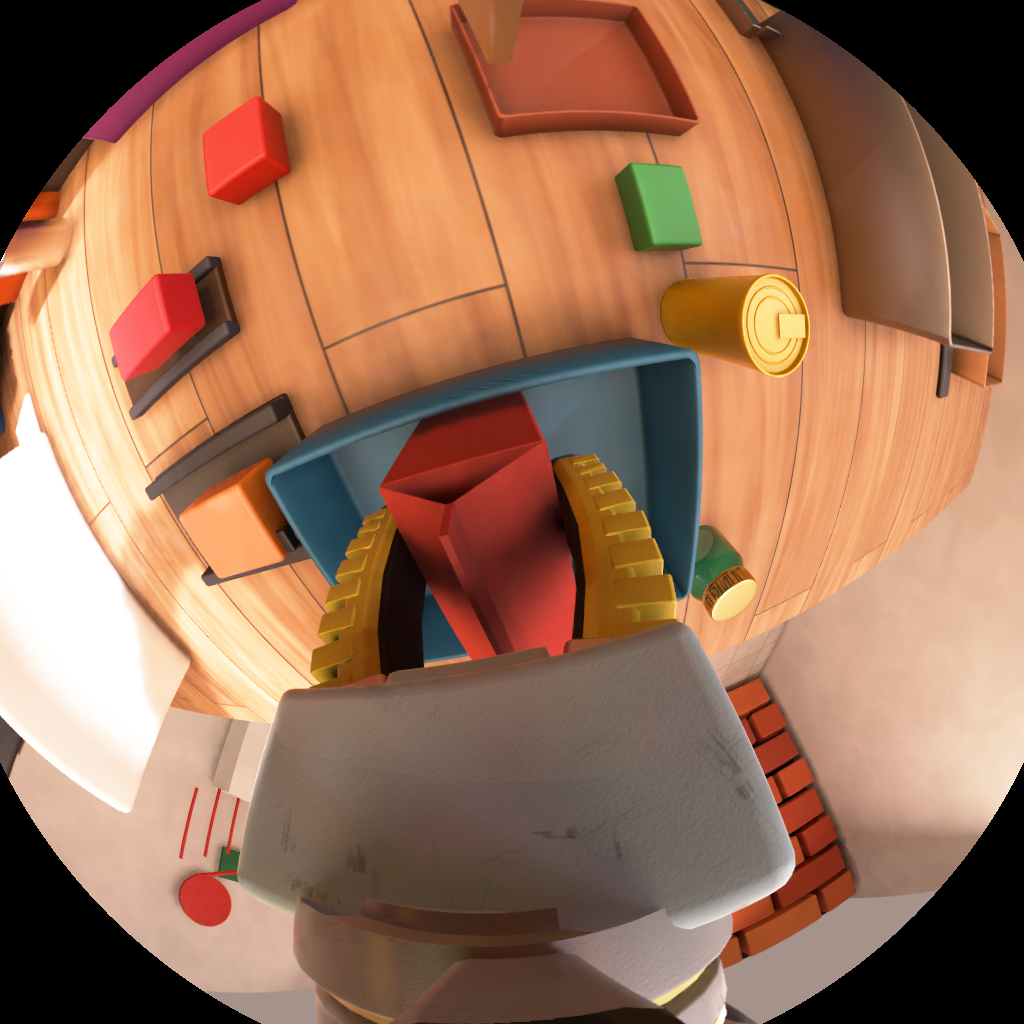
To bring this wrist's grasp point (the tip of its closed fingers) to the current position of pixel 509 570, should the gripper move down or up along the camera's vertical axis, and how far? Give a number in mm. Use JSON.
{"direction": "down", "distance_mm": 17}

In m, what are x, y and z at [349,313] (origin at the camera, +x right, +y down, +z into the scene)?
(-0.107, -0.131, 0.183)

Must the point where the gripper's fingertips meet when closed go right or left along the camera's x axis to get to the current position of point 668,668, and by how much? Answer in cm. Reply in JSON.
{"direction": "right", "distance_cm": 3.3}

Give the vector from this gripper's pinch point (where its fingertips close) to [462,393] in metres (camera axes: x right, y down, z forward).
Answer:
(-0.012, -0.056, 0.012)

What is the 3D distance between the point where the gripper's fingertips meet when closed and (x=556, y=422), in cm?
12.0

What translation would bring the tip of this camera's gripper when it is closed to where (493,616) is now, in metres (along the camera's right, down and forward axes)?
(0.005, 0.030, -0.041)

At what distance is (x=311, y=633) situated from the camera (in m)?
0.34

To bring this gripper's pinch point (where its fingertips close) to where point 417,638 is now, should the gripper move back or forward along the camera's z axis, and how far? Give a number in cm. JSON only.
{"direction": "back", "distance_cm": 3.8}

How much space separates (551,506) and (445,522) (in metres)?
0.05

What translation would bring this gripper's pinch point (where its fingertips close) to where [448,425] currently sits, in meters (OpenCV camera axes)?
(-0.017, -0.039, 0.006)

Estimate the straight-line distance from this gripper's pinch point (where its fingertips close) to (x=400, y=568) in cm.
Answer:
4.4

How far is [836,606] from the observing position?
1572 mm

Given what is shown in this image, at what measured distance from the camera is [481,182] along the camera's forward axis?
0.475 feet

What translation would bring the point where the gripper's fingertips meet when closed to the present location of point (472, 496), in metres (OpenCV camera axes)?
(0.001, -0.005, -0.051)

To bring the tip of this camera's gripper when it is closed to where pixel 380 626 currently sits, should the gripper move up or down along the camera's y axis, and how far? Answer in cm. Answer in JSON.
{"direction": "down", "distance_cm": 2.9}

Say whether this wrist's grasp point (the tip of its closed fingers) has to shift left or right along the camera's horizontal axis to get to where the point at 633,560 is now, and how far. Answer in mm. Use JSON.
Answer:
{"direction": "right", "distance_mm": 39}

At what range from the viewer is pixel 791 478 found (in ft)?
0.92

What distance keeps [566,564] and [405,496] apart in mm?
66

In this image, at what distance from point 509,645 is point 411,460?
74 millimetres

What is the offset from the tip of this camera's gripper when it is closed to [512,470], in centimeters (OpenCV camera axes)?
(1.1, -1.3, -4.2)
